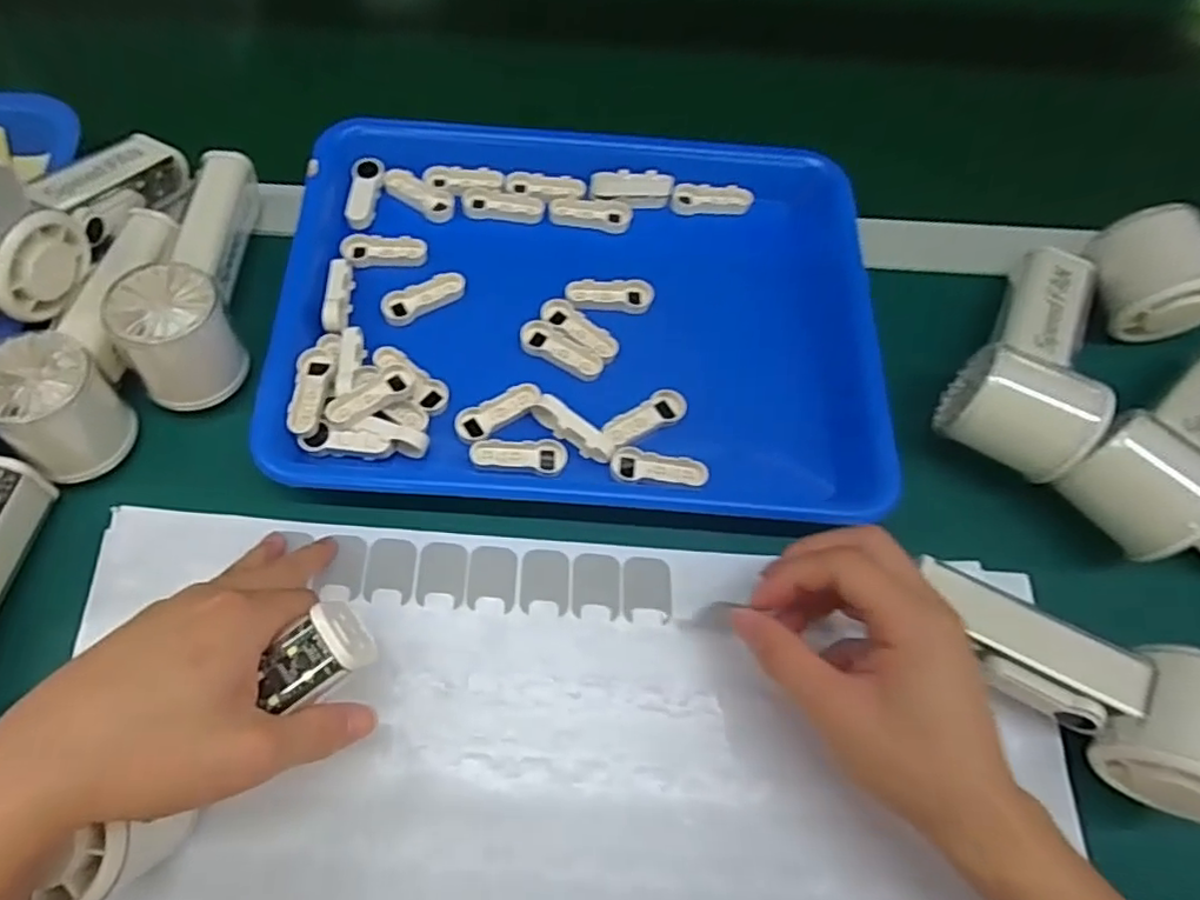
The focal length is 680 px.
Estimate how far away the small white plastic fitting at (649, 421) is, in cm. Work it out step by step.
Opposite edges: (604, 436), (685, 398)
True size ≈ 4.9 cm
Apparent size = sqrt((685 - 604)^2 + (436 - 398)^2) = 89 px
Distance = focal length * true size / apparent size = 680 * 4.9 / 89 = 37.4 cm
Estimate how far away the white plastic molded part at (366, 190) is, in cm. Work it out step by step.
Opposite edges: (371, 158), (356, 230)
True size ≈ 4.7 cm
Apparent size = sqrt((371 - 356)^2 + (230 - 158)^2) = 74 px
Distance = focal length * true size / apparent size = 680 * 4.7 / 74 = 43.2 cm
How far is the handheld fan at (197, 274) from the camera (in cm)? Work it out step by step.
Opposite edges: (210, 151), (197, 412)
True size ≈ 14.7 cm
Apparent size = sqrt((210 - 197)^2 + (412 - 151)^2) = 261 px
Distance = focal length * true size / apparent size = 680 * 14.7 / 261 = 38.3 cm
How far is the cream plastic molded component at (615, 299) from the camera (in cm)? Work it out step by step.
Opposite edges: (564, 296), (654, 296)
True size ≈ 5.3 cm
Apparent size = 654 - 564 = 90 px
Distance = focal length * true size / apparent size = 680 * 5.3 / 90 = 40.0 cm
